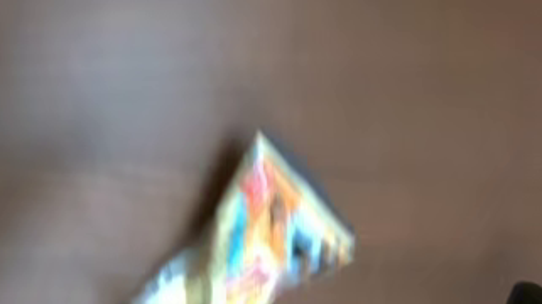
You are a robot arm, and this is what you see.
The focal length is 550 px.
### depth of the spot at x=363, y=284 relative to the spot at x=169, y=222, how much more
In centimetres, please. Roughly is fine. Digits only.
8

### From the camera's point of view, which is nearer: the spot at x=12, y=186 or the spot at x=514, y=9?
spot at x=12, y=186

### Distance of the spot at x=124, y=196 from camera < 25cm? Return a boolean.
false

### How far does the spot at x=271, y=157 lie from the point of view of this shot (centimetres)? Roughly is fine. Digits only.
42

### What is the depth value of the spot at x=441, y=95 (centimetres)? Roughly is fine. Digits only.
53

